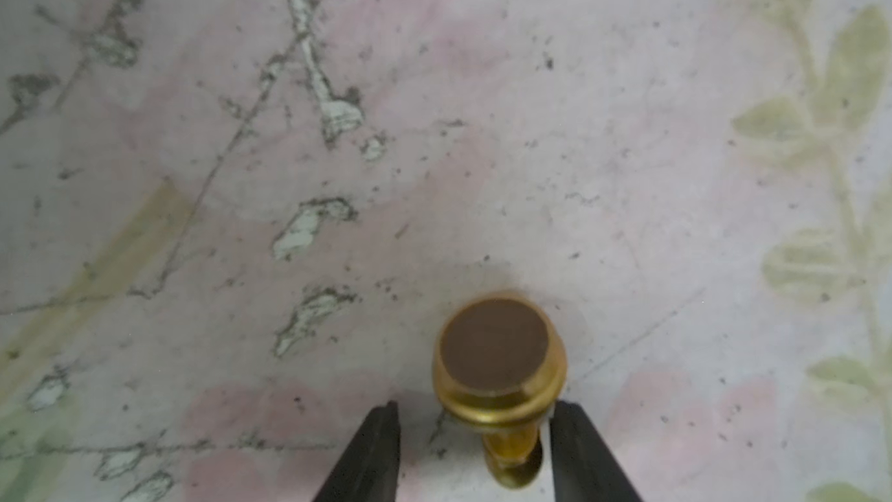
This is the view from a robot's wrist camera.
<question>What is the Euclidean distance from the gripper fingertips to the brown pawn @ <499, 361> in cm? Number only.</question>
<answer>2.5</answer>
